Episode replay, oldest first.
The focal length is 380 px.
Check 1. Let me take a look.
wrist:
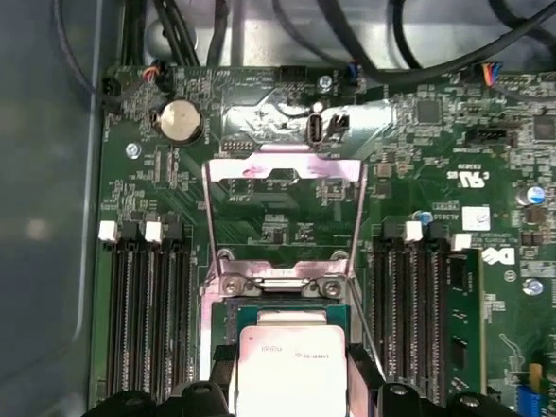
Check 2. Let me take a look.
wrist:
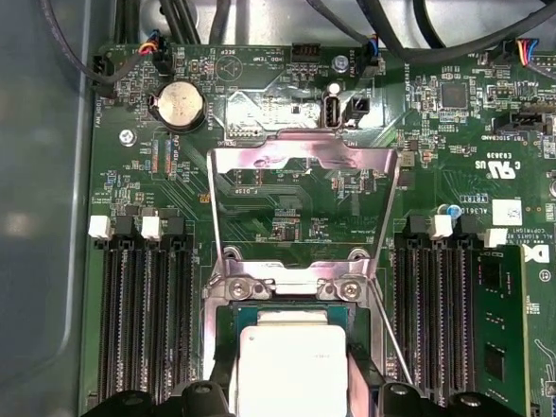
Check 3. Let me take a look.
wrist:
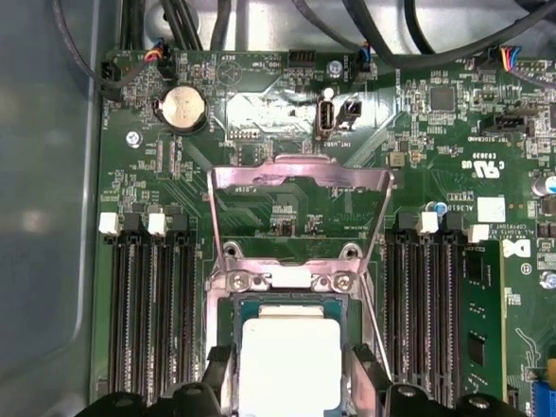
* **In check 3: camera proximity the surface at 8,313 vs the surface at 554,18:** the surface at 8,313
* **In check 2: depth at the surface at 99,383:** 155 millimeters
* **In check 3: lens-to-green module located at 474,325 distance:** 158 millimeters
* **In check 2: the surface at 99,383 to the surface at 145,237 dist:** 67 millimeters
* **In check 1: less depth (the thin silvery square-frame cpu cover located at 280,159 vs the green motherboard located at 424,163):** the thin silvery square-frame cpu cover
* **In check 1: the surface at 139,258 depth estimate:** 175 millimeters
